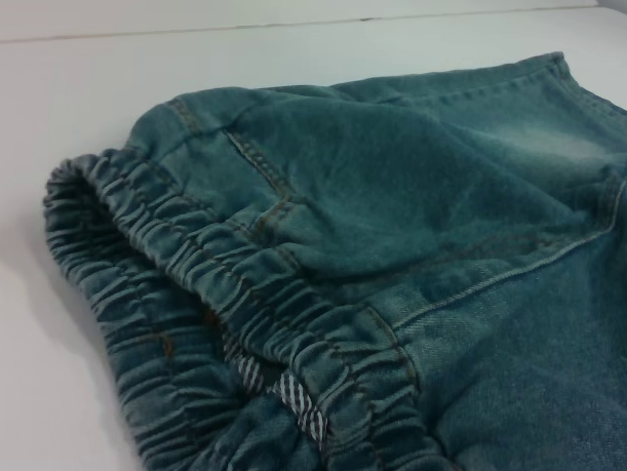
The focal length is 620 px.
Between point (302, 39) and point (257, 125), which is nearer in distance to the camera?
point (257, 125)

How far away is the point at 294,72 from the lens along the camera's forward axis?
1.521 ft

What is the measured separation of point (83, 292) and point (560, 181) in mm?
260

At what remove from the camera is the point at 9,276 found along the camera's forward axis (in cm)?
25.2

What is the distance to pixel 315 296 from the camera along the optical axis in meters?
0.24

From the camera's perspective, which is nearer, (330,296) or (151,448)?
(151,448)

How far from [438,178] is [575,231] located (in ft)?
0.23

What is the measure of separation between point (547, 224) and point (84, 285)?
0.22 metres

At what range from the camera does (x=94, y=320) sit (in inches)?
9.67

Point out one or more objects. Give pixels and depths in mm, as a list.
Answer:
- striped inner label (290, 397): 209 mm

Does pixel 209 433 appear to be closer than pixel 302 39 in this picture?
Yes

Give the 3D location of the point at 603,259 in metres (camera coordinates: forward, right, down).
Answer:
(0.306, 0.140, 0.011)

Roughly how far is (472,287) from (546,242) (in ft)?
0.21

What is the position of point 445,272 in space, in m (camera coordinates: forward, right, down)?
(0.273, 0.057, 0.016)

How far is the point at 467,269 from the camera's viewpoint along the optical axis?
0.28 meters

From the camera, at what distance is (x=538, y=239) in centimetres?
30.9

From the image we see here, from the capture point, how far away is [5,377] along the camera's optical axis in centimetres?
21.8

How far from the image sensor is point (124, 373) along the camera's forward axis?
21.8 cm
